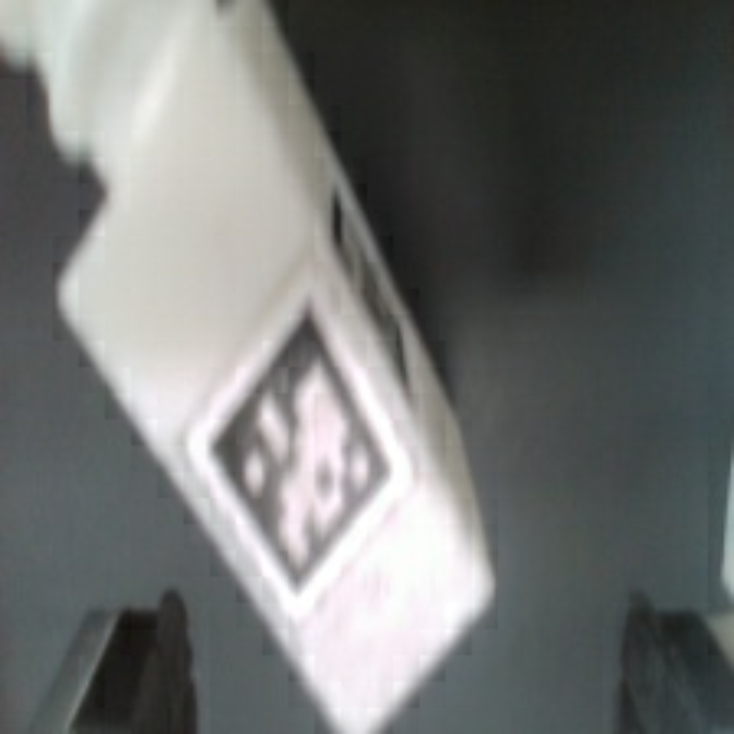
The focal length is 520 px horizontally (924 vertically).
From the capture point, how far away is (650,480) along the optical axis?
122 mm

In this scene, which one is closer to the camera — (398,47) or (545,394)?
(398,47)

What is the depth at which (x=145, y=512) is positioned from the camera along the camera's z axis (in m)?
0.11

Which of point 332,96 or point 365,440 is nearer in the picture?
point 365,440

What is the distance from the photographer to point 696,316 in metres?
0.11

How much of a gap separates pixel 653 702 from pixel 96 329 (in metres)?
0.08

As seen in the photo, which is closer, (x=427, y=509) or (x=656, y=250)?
(x=427, y=509)

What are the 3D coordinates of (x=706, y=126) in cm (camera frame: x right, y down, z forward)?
(6.6, -2.6, 10.3)

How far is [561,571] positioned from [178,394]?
0.10 meters

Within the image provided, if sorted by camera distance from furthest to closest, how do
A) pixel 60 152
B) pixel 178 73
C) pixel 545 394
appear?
pixel 545 394 → pixel 60 152 → pixel 178 73

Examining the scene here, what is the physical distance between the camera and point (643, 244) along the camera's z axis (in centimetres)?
10.8

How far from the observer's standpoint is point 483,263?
10.6cm

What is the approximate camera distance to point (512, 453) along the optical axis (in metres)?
0.12

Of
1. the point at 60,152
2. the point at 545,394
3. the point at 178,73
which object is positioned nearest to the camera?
the point at 178,73

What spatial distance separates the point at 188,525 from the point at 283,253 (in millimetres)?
65

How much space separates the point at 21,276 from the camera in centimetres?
9.9

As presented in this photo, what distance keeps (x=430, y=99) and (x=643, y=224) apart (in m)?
0.05

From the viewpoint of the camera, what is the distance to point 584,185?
0.340 ft

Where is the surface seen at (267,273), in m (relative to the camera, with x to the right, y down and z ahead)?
(-0.013, -0.006, 0.065)

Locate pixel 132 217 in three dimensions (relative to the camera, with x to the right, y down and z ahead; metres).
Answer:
(-0.029, -0.010, 0.063)

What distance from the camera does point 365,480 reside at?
73 mm

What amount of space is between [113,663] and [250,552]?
0.02 m
